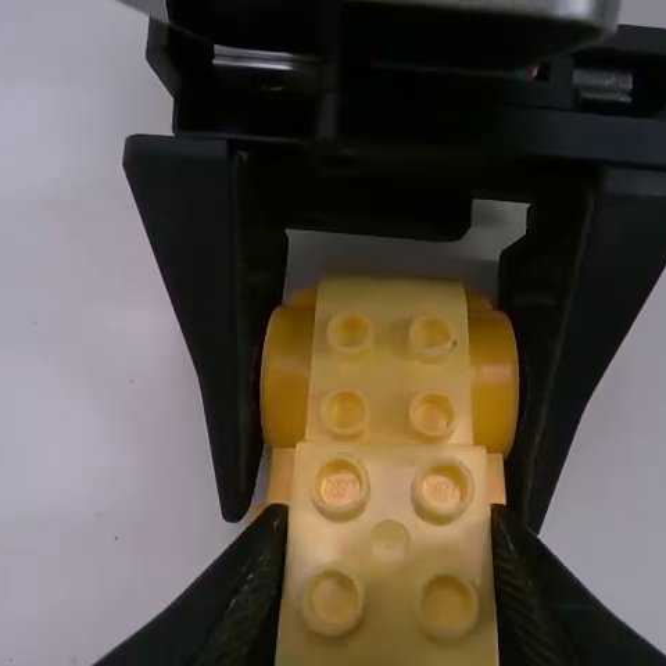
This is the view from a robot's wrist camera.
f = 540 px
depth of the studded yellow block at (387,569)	83 millimetres
